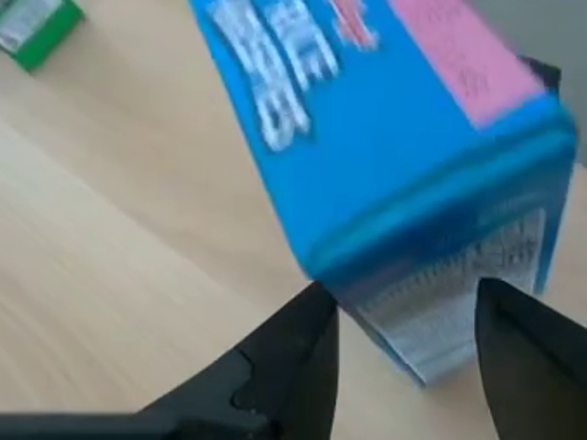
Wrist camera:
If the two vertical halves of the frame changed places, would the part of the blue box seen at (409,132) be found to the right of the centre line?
No
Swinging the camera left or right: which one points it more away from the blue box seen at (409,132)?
Left
